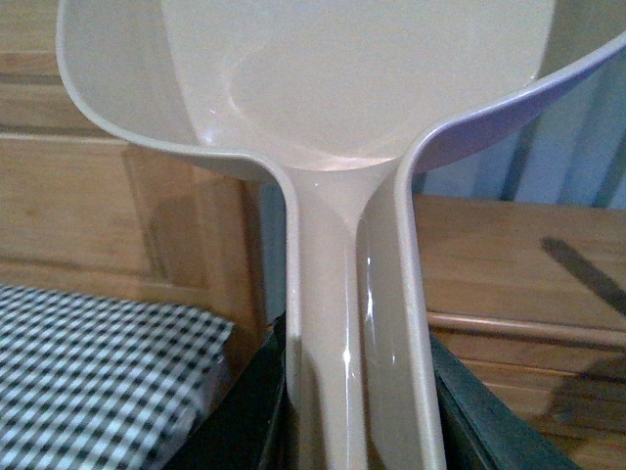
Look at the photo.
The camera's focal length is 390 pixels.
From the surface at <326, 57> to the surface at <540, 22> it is 9cm.
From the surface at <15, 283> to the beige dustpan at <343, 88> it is 64cm.
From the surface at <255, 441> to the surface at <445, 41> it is 18cm.
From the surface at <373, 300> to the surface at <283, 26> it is 16cm.
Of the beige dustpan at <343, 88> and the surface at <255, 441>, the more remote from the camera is the beige dustpan at <343, 88>.
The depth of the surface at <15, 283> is 59cm.
